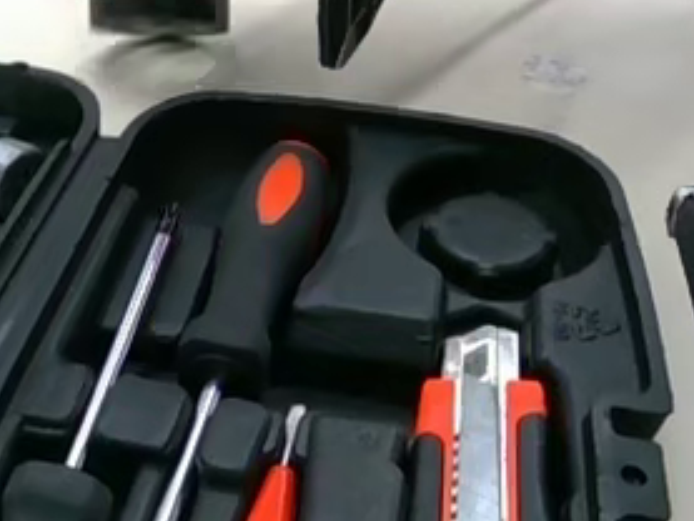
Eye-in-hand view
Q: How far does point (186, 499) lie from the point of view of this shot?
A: 201 millimeters
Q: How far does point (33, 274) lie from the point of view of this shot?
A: 228 millimeters
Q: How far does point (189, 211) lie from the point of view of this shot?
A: 283 millimeters
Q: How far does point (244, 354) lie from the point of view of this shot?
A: 224 millimeters
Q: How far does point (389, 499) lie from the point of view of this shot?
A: 196 millimeters
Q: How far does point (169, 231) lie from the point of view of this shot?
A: 257 millimeters
